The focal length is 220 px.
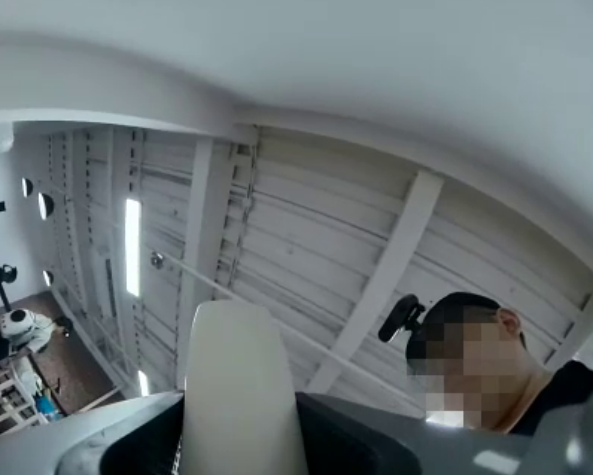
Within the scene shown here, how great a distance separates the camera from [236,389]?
2.79 inches

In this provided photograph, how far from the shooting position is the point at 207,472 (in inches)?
1.77

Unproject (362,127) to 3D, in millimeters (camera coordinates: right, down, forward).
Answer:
(400, -645, 1339)

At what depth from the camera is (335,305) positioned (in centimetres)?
196.0

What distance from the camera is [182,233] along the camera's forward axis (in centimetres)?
250.6

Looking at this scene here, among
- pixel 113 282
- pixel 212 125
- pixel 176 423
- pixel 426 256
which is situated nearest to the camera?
pixel 176 423

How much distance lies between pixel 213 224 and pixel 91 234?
3.784m

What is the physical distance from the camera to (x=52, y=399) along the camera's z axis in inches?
66.22

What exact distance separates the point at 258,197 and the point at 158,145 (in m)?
1.587

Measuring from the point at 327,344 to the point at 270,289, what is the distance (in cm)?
77.1

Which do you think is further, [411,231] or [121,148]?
[121,148]

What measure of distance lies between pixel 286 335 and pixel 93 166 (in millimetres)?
4584

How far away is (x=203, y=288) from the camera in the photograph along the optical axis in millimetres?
2262

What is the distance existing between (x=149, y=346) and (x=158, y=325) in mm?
836

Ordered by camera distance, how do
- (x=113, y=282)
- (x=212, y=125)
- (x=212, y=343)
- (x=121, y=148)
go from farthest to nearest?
(x=113, y=282) > (x=121, y=148) > (x=212, y=125) > (x=212, y=343)

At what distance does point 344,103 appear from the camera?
113.0cm

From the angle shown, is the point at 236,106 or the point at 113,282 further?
the point at 113,282

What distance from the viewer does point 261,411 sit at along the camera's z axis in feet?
0.220

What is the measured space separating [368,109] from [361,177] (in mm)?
689

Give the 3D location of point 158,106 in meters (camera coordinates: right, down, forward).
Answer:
(-0.664, -0.733, 1.003)

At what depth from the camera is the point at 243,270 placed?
2276 mm

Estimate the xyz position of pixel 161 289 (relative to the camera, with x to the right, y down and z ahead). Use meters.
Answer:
(-1.971, 0.720, 2.856)

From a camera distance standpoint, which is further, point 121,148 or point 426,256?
point 121,148
